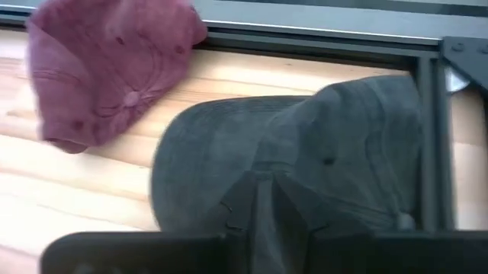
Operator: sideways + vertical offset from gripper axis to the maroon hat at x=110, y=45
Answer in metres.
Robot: left: 0.140, up: 0.058
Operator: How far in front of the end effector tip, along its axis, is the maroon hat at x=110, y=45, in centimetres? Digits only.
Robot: 16.3
